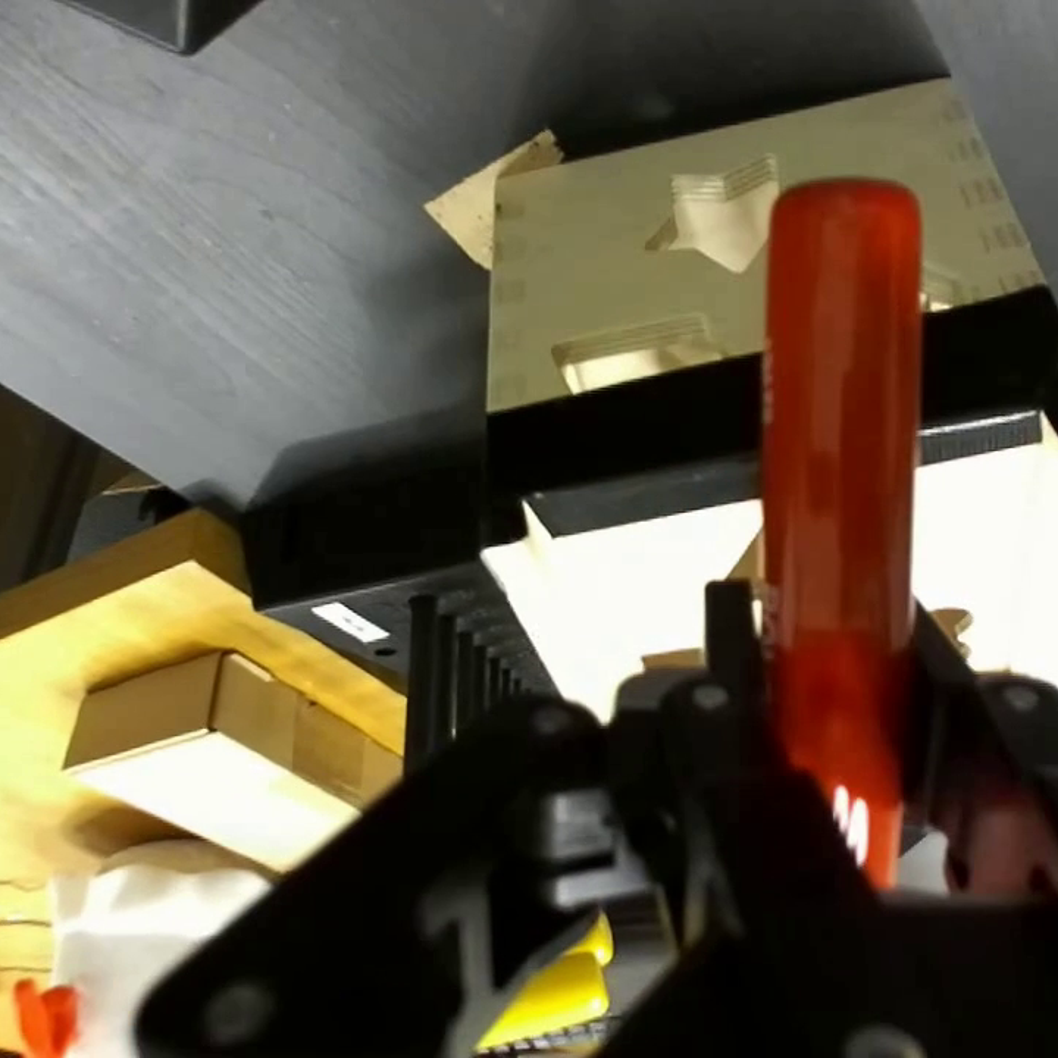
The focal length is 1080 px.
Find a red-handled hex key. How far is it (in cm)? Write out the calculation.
Position in the image: (841, 440)
Edges: (765, 531), (910, 536)
Size in the image = sqrt((910 - 765)**2 + (536 - 531)**2) = 145 px
Physical size ~ 1.9 cm
Depth = focal length * physical size / size in the image = 1080 * 1.9 / 145 = 14.2 cm
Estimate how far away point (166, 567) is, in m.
0.454
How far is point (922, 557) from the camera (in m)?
0.284
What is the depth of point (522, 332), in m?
0.294
